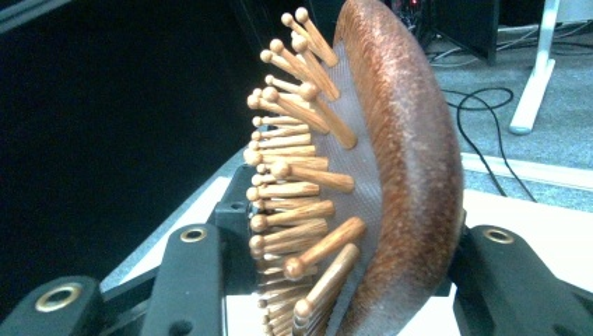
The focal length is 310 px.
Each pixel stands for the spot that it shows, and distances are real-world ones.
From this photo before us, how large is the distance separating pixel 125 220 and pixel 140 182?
0.15m

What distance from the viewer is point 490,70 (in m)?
1.47

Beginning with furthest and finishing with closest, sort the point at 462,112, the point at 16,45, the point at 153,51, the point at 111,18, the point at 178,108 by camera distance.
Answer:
1. the point at 462,112
2. the point at 178,108
3. the point at 153,51
4. the point at 111,18
5. the point at 16,45

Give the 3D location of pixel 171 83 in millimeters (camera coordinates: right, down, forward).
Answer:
(-468, -317, 1139)

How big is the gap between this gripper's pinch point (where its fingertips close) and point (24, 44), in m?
1.07

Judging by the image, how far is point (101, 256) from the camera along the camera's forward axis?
1.07m

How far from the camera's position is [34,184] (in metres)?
0.89

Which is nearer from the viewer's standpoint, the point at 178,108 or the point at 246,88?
the point at 178,108

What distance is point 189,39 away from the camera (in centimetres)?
115.4

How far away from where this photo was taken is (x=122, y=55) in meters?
1.00

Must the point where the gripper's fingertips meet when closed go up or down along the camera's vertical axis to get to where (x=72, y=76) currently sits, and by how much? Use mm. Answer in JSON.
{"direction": "up", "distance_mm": 281}

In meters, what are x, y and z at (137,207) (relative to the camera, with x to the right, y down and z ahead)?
(-0.594, 0.151, 1.136)

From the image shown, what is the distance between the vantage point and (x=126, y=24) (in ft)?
3.23

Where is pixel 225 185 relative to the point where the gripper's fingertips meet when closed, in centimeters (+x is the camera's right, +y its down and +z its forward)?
(-12.9, 2.4, 41.0)

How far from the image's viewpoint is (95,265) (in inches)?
41.71

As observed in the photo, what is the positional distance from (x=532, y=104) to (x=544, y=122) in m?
0.09

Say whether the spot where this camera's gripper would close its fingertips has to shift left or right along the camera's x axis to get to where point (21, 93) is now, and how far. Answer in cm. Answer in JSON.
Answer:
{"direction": "left", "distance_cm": 76.4}

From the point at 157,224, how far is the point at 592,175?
1508mm

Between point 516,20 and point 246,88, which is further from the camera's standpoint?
point 516,20

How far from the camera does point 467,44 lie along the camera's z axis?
149.9 centimetres

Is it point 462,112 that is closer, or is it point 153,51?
point 153,51

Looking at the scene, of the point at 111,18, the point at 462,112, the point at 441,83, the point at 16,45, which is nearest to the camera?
the point at 16,45

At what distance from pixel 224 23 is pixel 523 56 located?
55.59 inches

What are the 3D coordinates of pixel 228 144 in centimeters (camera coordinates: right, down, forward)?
(-31.0, -10.5, 140.5)

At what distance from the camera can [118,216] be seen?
108.6 cm

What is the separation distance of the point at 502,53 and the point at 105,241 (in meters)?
1.97

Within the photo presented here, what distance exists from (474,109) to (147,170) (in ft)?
4.51
